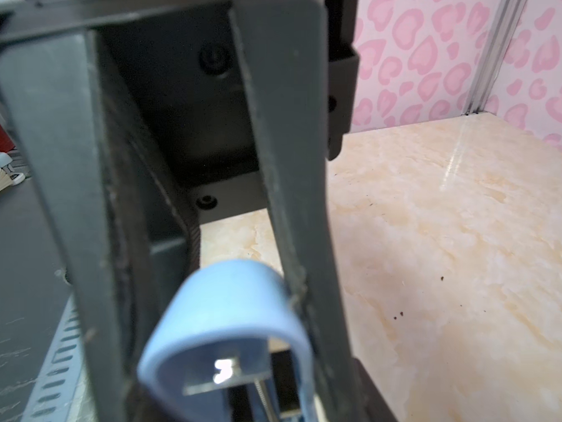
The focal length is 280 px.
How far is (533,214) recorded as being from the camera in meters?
0.399

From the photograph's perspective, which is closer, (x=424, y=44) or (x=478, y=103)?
(x=424, y=44)

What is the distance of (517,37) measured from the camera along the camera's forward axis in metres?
0.609

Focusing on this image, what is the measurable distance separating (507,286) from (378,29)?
1.729 ft

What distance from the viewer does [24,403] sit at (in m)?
0.259

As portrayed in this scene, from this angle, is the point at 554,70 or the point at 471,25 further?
the point at 471,25

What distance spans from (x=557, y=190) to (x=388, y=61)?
1.324ft

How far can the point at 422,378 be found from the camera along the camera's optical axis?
0.824ft

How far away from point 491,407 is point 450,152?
0.433 m

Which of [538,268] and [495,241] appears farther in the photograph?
[495,241]

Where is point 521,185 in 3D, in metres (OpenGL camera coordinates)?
(0.400, 0.039, -0.449)

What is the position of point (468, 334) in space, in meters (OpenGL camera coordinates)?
(0.193, -0.118, -0.278)

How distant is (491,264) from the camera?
0.340 meters

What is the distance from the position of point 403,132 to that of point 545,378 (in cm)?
47.8

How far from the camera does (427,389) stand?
24.4 centimetres

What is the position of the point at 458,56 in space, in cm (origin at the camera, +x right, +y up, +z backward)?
(42.5, 34.4, -65.6)

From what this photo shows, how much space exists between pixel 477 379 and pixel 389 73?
60.7 cm

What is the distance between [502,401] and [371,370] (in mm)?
110

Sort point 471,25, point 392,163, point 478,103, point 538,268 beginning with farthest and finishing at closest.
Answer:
1. point 478,103
2. point 471,25
3. point 392,163
4. point 538,268

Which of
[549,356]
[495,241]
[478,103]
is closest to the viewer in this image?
[549,356]

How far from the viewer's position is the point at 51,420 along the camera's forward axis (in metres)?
0.247

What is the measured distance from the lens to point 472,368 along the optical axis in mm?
254

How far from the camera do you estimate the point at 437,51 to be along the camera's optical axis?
2.108 ft
